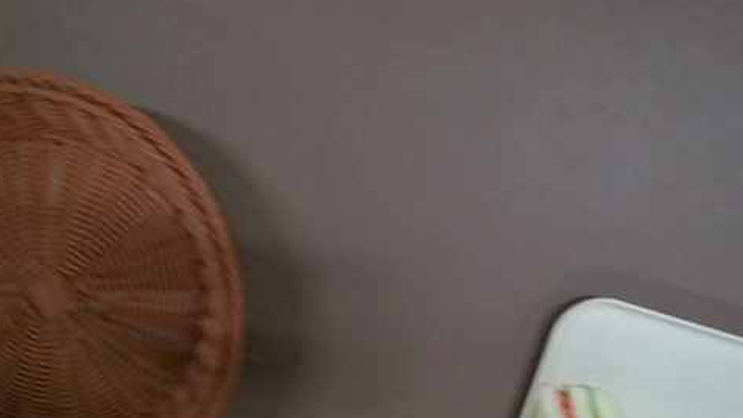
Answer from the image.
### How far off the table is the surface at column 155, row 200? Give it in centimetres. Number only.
1.7

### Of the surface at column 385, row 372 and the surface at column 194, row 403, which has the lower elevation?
surface at column 385, row 372

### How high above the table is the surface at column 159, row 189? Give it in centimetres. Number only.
2.1

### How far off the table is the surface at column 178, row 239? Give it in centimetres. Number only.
1.6

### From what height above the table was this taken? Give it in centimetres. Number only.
41.4

